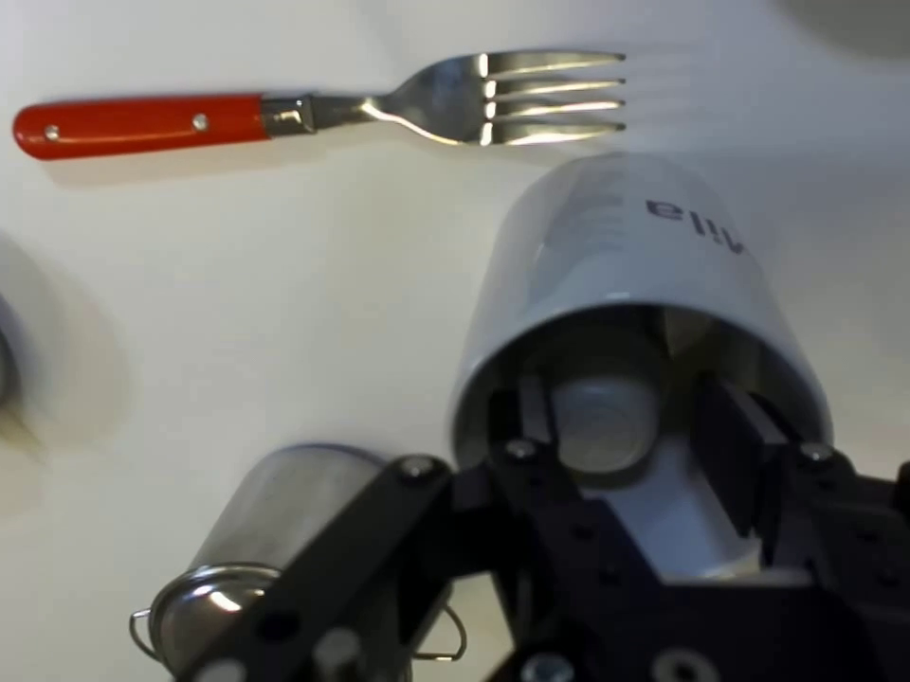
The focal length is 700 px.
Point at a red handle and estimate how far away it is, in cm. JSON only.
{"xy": [154, 124], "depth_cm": 21.5}
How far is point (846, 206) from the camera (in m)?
0.216
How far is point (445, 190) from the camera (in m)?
0.228
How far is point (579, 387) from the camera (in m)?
0.175
